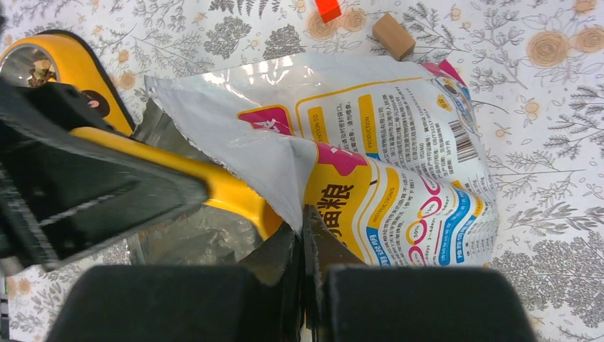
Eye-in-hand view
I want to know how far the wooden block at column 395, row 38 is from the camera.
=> 359 millimetres
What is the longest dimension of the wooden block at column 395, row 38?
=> 54 millimetres
